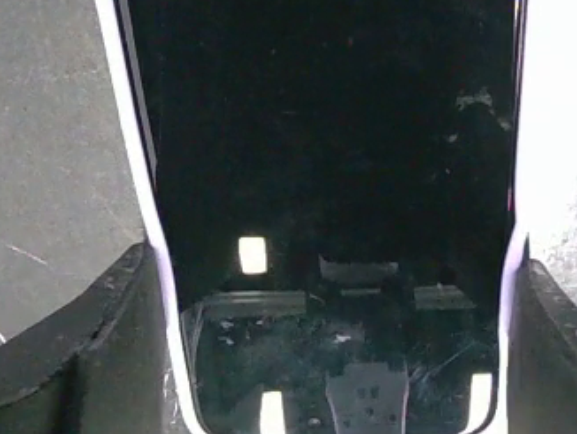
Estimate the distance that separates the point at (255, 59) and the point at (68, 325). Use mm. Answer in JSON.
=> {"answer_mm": 53}
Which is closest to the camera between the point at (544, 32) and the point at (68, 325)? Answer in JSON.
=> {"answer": "point at (68, 325)"}
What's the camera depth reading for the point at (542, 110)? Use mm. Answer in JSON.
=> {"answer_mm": 131}
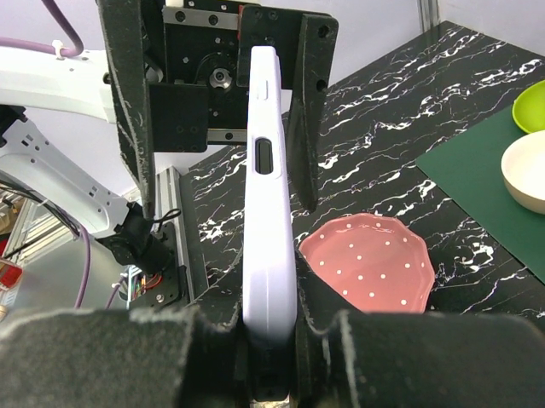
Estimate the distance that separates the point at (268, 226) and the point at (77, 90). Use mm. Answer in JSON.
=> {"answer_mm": 329}
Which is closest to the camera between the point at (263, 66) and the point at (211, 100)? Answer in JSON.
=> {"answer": "point at (263, 66)"}
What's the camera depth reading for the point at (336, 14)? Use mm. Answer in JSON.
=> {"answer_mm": 738}
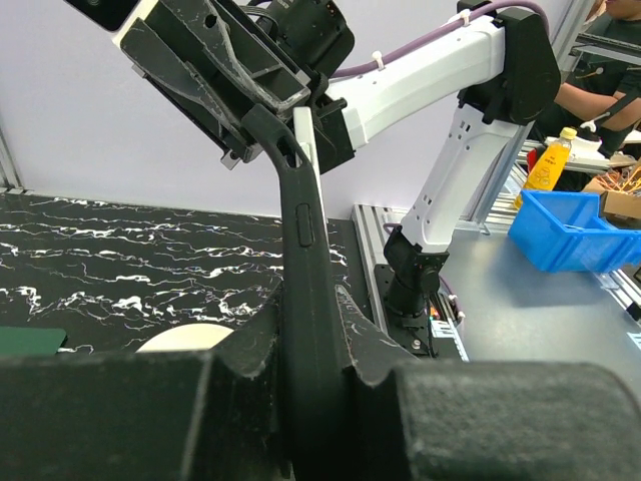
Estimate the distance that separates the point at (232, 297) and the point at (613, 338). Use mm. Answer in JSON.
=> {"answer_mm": 666}
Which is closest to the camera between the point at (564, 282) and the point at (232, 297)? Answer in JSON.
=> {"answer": "point at (232, 297)"}
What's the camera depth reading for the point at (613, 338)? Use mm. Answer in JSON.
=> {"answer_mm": 683}
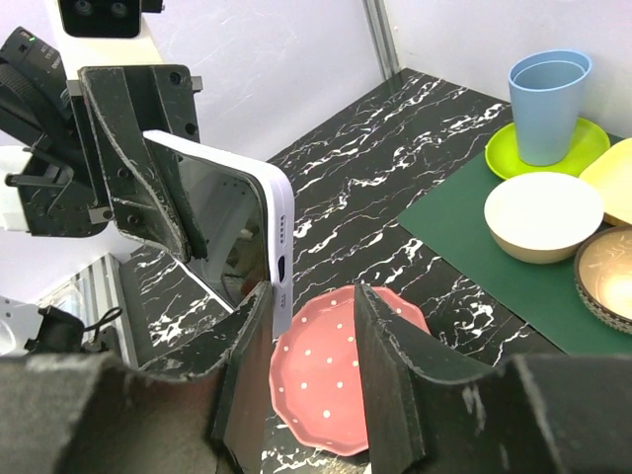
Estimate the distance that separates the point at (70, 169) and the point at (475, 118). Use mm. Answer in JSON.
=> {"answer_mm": 600}
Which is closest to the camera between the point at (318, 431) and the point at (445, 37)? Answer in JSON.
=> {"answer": "point at (318, 431)"}
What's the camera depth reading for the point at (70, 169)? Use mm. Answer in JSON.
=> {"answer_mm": 306}
